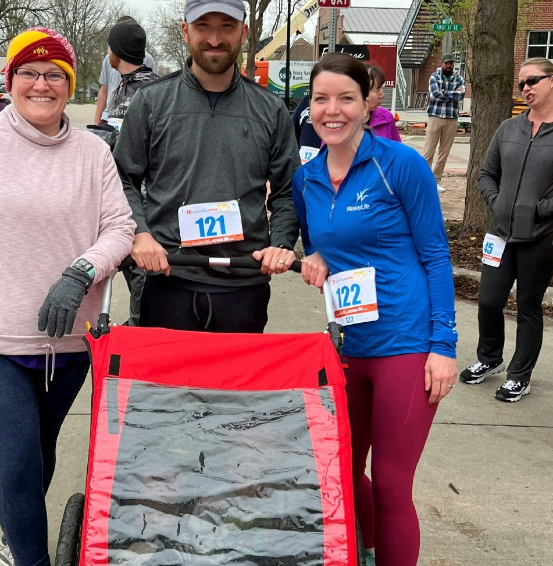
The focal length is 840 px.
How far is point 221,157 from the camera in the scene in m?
2.98

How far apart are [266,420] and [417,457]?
598 millimetres

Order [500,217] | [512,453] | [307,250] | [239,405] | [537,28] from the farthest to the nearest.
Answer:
[537,28] > [500,217] > [512,453] > [307,250] > [239,405]

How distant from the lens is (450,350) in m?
2.55

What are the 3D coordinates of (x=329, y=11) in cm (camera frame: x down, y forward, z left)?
(-244, 770, -48)

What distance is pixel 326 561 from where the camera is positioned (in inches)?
81.4

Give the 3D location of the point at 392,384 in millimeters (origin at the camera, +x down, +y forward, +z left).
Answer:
(314, 2586, -359)

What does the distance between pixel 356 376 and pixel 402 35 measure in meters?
40.5

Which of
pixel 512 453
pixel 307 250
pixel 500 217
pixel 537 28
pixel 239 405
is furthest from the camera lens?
pixel 537 28

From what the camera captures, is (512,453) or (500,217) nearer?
(512,453)

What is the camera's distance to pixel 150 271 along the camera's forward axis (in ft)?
9.29

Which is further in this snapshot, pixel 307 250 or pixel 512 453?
pixel 512 453

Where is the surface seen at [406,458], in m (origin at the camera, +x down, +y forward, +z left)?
(0.54, 2.58, -0.40)

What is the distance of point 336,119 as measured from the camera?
2.56 metres

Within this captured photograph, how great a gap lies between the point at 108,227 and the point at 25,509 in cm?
94

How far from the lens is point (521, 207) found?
16.3ft

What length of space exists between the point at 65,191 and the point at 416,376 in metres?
1.21

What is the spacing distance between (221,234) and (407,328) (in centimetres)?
77

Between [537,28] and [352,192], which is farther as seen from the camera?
[537,28]

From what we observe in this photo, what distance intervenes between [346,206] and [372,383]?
0.59m

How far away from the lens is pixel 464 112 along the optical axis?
31.8m

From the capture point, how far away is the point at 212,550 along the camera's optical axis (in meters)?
2.05

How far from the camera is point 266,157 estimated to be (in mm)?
3050
